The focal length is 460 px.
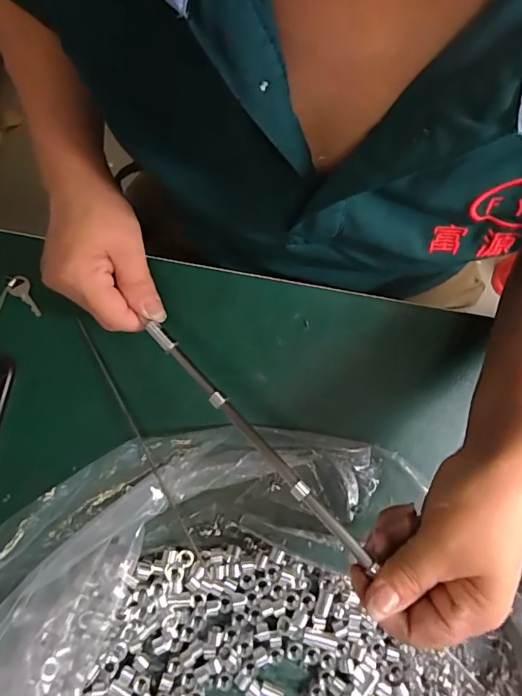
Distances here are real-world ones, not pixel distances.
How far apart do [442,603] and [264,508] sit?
0.466 feet

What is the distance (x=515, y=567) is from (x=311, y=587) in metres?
0.16

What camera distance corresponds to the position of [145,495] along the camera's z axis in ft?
1.15

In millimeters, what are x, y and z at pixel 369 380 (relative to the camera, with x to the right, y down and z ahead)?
(90, 27, 385)

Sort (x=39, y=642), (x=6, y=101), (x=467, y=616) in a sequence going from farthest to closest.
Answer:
(x=6, y=101) → (x=39, y=642) → (x=467, y=616)

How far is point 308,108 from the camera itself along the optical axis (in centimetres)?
20.8

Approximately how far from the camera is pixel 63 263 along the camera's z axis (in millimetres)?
305

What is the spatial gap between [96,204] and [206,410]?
0.18 metres

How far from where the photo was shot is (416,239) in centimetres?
25.1

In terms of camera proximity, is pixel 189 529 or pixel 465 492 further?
pixel 189 529

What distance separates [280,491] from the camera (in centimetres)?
36.8

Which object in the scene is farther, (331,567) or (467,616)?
(331,567)

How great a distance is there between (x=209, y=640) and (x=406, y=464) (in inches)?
7.76

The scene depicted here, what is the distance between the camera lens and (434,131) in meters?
0.18

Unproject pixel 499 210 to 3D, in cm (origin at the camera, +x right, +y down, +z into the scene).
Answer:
(12.0, -7.0, 23.0)

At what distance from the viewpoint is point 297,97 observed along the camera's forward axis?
204 millimetres

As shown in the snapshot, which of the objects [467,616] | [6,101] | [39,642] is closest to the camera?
[467,616]

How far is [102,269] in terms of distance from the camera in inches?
12.18

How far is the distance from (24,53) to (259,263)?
23.0 cm

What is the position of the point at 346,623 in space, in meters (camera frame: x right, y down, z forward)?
(0.063, 0.204, 0.356)

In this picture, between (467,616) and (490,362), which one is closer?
(467,616)

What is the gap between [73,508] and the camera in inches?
13.84

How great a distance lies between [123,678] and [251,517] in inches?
5.55
